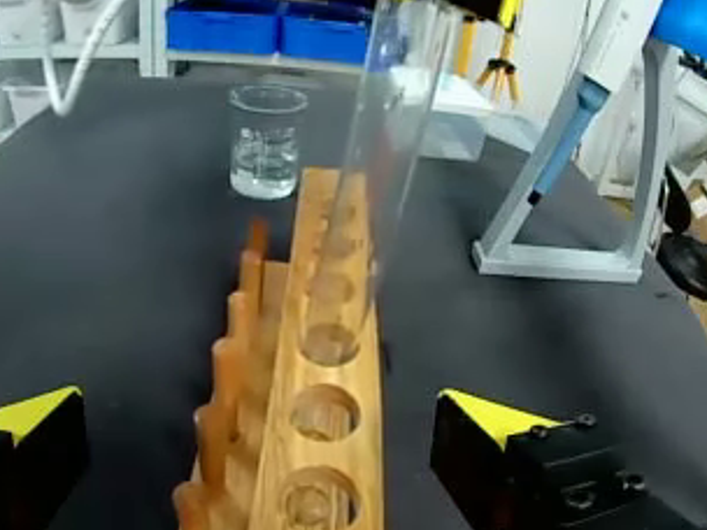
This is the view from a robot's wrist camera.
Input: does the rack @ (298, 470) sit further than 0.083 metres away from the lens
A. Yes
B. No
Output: A
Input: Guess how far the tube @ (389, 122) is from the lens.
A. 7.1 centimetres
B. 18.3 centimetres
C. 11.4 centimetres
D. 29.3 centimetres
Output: C
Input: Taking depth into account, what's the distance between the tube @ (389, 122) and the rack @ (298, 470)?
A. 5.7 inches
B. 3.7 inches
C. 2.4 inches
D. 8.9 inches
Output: B
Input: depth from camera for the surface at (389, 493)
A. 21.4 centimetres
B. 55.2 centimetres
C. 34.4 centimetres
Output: A
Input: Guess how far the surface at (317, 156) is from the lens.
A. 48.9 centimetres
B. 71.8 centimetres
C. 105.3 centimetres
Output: A
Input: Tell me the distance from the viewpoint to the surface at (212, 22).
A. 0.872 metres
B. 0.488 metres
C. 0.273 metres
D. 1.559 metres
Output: D
